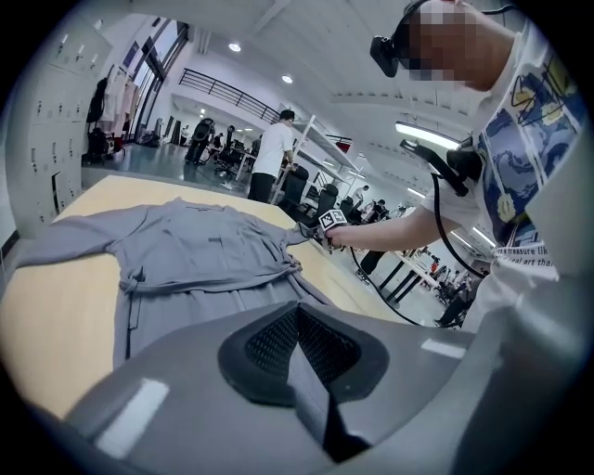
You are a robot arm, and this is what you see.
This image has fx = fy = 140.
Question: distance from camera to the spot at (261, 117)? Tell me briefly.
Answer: Close to 6.114m.

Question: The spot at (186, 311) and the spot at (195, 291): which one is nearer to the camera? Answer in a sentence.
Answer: The spot at (186, 311) is closest.

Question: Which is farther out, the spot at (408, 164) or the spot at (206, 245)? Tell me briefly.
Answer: The spot at (408, 164), I'd say.

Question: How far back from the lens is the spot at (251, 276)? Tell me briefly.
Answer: About 0.305m from the camera.

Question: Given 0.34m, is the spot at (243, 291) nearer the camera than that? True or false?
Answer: true

